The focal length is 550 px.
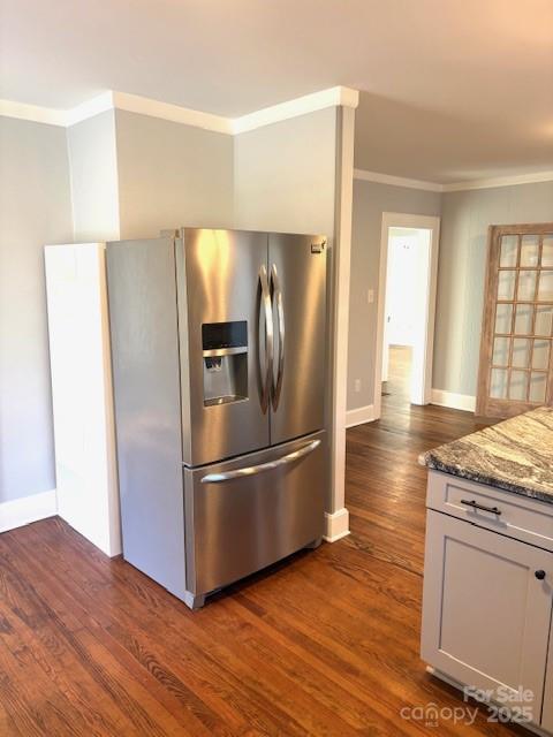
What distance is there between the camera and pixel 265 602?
261 cm

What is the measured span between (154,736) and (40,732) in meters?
0.40

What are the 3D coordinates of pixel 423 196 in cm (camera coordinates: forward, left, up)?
(582, -156, 183)

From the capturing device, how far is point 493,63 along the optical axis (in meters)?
2.46

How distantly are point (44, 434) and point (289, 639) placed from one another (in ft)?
6.51

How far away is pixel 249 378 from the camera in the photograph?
2.58m

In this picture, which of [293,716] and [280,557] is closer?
[293,716]

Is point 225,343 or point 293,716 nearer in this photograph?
point 293,716

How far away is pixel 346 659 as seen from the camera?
2227 millimetres

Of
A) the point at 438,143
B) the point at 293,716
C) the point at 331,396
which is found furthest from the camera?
the point at 438,143

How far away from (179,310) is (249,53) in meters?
1.13

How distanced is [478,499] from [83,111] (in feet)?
9.38

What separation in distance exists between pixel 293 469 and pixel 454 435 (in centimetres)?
287

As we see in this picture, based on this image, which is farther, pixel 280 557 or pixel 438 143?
pixel 438 143

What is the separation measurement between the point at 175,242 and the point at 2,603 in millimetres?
1880

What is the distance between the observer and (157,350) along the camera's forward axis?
2516 mm

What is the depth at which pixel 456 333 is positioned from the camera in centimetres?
604

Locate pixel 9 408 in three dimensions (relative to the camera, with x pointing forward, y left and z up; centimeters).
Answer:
(326, 158, -24)

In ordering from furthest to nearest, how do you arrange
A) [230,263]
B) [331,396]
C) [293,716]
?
[331,396], [230,263], [293,716]

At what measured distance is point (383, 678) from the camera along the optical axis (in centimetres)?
212

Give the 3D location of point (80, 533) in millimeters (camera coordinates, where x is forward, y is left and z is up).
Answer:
(3256, 1166, -981)

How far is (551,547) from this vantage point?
165cm

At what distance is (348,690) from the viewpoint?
6.76 ft
